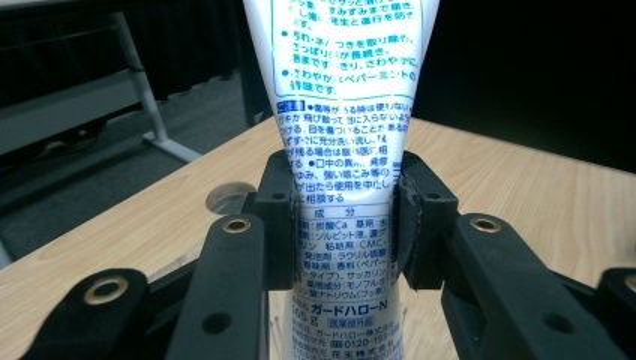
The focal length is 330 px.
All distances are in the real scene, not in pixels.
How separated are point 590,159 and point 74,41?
1.895 m

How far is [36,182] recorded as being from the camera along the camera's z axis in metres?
1.501

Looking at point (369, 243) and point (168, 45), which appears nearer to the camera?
point (369, 243)

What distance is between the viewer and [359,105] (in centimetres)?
8.8

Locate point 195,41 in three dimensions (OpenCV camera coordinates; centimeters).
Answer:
(-80.0, -90.9, 211.5)

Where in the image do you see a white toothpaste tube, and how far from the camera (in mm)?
(341, 143), 88 mm

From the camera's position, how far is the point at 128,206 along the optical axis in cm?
31.6

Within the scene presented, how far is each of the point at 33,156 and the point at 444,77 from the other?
2.000 meters

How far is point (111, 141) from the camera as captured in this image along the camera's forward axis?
1.794m

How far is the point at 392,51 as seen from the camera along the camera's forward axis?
86mm

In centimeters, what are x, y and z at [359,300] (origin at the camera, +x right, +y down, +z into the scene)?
(1.2, 3.4, 9.2)

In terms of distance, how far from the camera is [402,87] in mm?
88

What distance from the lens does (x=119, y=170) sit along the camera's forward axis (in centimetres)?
156.2

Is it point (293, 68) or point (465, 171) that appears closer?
point (293, 68)

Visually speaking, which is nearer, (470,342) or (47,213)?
(470,342)

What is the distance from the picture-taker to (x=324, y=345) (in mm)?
95

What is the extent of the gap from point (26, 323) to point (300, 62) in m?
0.267

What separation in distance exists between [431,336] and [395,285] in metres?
0.133
